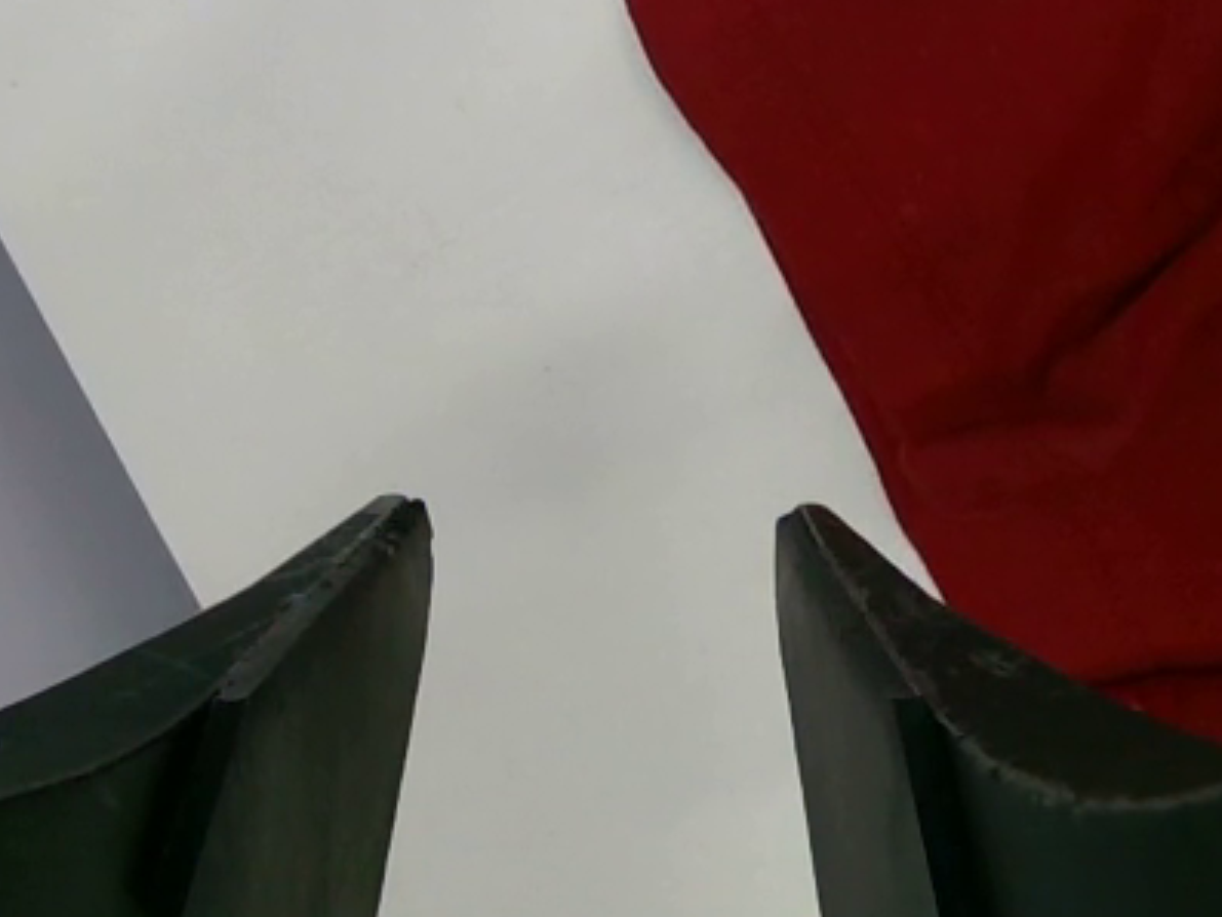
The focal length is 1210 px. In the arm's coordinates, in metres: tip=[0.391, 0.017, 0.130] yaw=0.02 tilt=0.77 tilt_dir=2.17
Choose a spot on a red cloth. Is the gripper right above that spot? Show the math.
Red cloth: at (1155, 103)
Where the gripper would land: (859, 341)
Offset right in the image ~ 0.051 m
Offset up in the image ~ 0.047 m
Image right, in the arm's axes = (cos(yaw), sin(yaw)) = (cos(0.02), sin(0.02)) = (1.000, 0.020)
Image up, in the arm's axes = (-sin(yaw), cos(yaw)) = (-0.020, 1.000)
Move = offset right * image right + offset up * image up = 0.051 * (1.000, 0.020) + 0.047 * (-0.020, 1.000) = (0.050, 0.048) m
New position = tip + move = (0.391, 0.017) + (0.050, 0.048) = (0.441, 0.065) m
Distance to move = sqrt(0.050**2 + 0.048**2) = 0.069 m
Lined up (within 0.02 m)? 0.069 >= 0.02, so no
